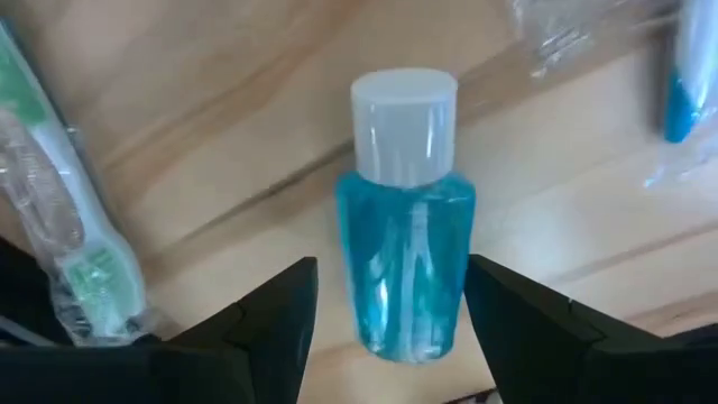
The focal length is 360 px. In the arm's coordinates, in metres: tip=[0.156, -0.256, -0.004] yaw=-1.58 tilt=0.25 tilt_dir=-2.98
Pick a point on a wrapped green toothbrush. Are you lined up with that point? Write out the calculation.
Wrapped green toothbrush: at (79, 253)
Going straight down, the gripper lands at: (395, 268)
Gap right in the image ≈ -0.094 m
Gap up in the image ≈ 0.005 m
Image right, in the arm's axes = (cos(yaw), sin(yaw)) = (cos(-1.58), sin(-1.58)) = (-0.009, -1.000)
Image up, in the arm's axes = (-sin(yaw), cos(yaw)) = (1.000, -0.009)
Move = gap right * image right + gap up * image up = -0.094 * (-0.009, -1.000) + 0.005 * (1.000, -0.009) = (0.006, 0.094) m
Target = tip + move = (0.156, -0.256) + (0.006, 0.094) = (0.162, -0.162) m
Distance to move = sqrt(0.006^2 + 0.094^2) = 0.094 m
Lined up (within 0.02 m)? 0.094 >= 0.02, so no
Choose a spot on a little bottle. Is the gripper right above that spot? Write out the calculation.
Little bottle: at (406, 219)
Going straight down, the gripper lands at: (395, 268)
Gap right in the image ≈ 0.001 m
Gap up in the image ≈ 0.026 m
Image right, in the arm's axes = (cos(yaw), sin(yaw)) = (cos(-1.58), sin(-1.58)) = (-0.009, -1.000)
Image up, in the arm's axes = (-sin(yaw), cos(yaw)) = (1.000, -0.009)
Move = gap right * image right + gap up * image up = 0.001 * (-0.009, -1.000) + 0.026 * (1.000, -0.009) = (0.026, -0.001) m
Target = tip + move = (0.156, -0.256) + (0.026, -0.001) = (0.182, -0.257) m
Distance to move = sqrt(0.026^2 + (-0.001)^2) = 0.026 m
Lined up (within 0.02 m)? 0.026 >= 0.02, so no
